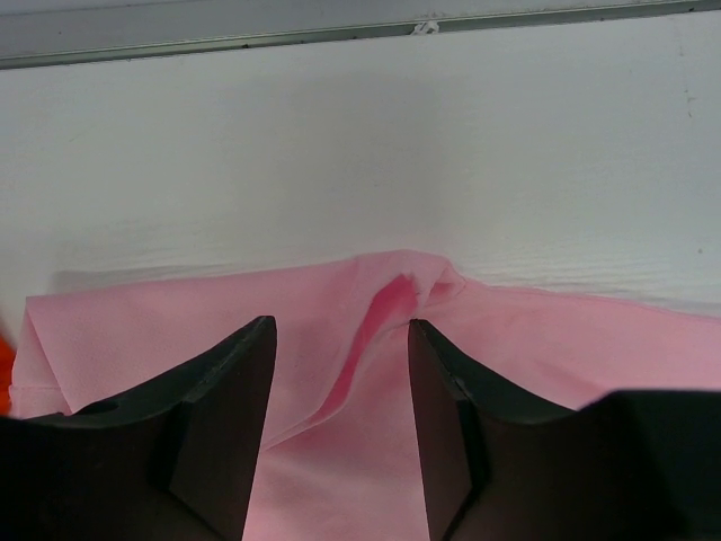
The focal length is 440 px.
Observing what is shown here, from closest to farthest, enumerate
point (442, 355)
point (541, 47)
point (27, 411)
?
point (442, 355), point (27, 411), point (541, 47)

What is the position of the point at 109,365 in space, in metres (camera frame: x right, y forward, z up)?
(-0.101, 0.179, -0.036)

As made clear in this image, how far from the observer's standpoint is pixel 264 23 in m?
0.20

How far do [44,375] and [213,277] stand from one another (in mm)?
78

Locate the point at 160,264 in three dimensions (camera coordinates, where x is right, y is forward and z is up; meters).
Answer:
(-0.082, 0.184, 0.006)

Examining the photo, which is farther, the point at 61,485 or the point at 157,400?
the point at 157,400

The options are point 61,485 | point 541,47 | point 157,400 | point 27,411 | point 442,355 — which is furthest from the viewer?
point 541,47

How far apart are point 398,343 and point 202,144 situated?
0.12m

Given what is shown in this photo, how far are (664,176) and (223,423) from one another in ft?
0.69

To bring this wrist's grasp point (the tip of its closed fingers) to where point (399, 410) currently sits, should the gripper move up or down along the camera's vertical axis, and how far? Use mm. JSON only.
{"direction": "down", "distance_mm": 36}

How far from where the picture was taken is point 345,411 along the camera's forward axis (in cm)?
17.5

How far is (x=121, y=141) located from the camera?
187mm

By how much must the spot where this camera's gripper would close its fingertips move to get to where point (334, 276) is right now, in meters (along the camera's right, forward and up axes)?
(-0.004, 0.037, 0.017)

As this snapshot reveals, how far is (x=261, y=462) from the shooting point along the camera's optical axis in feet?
0.57

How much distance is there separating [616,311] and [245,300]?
16.2 centimetres

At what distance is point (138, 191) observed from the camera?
186mm

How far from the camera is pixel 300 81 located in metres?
0.19

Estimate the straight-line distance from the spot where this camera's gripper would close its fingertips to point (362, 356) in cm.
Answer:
2.7

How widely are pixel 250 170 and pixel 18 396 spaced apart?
5.07 inches

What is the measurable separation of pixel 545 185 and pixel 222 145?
0.14 metres

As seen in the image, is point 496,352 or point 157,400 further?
point 496,352

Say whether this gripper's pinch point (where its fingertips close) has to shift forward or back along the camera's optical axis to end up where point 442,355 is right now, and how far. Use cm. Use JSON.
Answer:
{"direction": "back", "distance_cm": 4.5}

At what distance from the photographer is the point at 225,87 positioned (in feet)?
0.63

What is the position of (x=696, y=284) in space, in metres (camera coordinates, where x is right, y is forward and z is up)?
(0.153, 0.195, -0.003)

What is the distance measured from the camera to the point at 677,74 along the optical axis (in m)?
0.20

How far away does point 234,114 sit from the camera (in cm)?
19.0

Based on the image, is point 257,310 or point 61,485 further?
point 257,310
